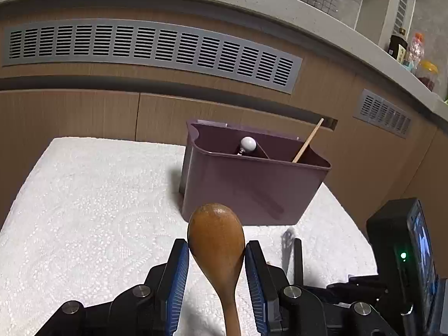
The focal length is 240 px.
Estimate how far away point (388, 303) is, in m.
0.105
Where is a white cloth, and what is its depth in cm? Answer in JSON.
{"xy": [95, 214], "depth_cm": 26.7}
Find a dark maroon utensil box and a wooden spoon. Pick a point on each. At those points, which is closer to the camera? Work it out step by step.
Dark maroon utensil box: pixel (273, 191), depth ≈ 28.8 cm
Wooden spoon: pixel (215, 236), depth ≈ 11.9 cm
Comparison: 11.9 < 28.8
Answer: wooden spoon
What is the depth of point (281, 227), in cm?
33.4
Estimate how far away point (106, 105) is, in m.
0.391
